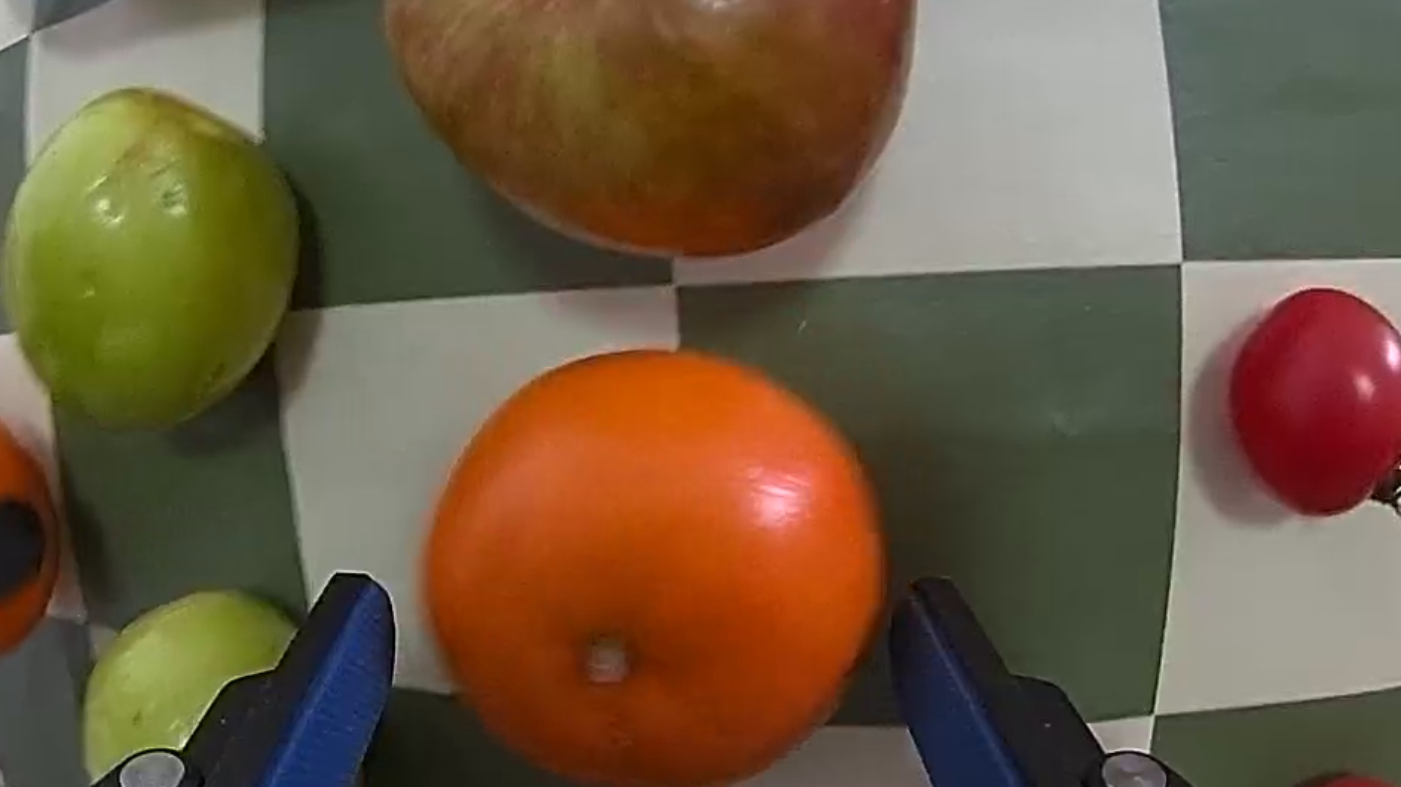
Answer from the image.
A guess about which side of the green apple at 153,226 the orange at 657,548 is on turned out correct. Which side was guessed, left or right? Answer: right
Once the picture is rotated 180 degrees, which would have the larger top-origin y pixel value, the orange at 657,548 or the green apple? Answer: the green apple
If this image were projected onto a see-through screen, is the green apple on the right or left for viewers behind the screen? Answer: right
